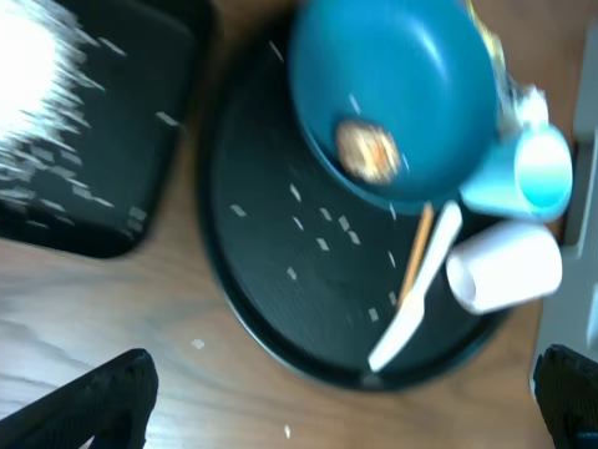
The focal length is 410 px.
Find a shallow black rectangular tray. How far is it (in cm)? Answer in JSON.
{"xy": [160, 30], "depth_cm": 28.9}
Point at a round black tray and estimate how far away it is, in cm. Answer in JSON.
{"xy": [307, 316], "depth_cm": 33.9}
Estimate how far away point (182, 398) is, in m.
0.30
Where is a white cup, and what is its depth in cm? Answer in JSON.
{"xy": [506, 262], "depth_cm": 36.3}
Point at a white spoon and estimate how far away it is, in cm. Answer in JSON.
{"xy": [409, 317], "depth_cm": 38.2}
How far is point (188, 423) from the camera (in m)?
0.30
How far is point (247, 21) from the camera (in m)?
0.32
